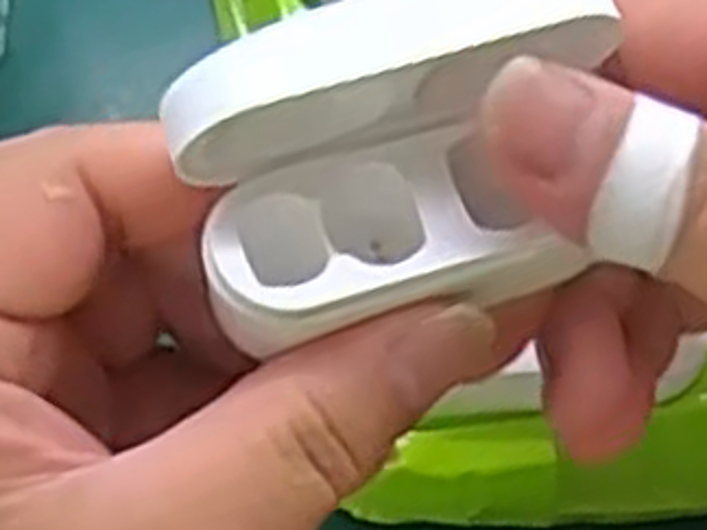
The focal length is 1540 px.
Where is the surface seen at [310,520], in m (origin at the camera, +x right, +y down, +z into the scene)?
(-0.006, 0.035, 0.212)

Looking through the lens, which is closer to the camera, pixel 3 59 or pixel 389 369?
pixel 389 369

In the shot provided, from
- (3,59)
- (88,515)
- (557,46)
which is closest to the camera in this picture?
(88,515)

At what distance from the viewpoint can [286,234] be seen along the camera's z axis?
21.5 cm

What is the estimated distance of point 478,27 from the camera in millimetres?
216

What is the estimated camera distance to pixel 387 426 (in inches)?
8.55

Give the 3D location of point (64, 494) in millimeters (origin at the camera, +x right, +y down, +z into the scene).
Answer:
(-38, 30, 204)

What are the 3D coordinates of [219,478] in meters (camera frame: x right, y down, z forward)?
(-0.018, 0.029, 0.206)

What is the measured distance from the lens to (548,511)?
1.057 ft

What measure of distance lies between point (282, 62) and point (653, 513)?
0.513 feet

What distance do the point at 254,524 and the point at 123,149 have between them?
56 millimetres

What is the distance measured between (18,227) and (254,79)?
38 mm

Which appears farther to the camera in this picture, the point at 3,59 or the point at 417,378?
the point at 3,59

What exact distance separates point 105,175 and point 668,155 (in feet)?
0.256

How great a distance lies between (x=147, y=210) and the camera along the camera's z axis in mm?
222

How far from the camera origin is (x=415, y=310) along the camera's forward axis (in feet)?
0.714

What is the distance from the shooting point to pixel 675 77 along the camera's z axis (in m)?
0.233

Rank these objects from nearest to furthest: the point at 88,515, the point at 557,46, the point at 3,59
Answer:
the point at 88,515
the point at 557,46
the point at 3,59

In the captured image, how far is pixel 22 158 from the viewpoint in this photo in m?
0.214

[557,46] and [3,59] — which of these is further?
[3,59]

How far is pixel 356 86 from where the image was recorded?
8.59 inches

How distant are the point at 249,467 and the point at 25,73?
7.80 inches
